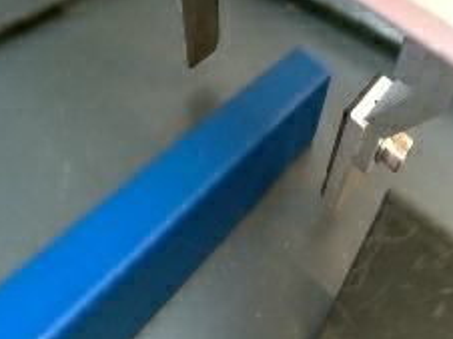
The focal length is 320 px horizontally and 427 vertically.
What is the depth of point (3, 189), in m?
0.132
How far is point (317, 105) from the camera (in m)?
0.141
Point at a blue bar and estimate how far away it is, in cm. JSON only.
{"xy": [57, 323], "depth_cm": 7.7}
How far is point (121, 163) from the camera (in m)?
0.145
